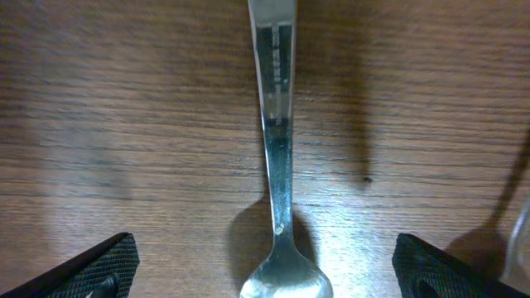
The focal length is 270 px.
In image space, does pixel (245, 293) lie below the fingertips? Yes.
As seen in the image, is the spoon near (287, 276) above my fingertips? No.
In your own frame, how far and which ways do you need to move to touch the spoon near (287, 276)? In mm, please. To touch the spoon near (287, 276), the robot must shift its gripper 10 mm right, 19 mm down and 3 mm forward.
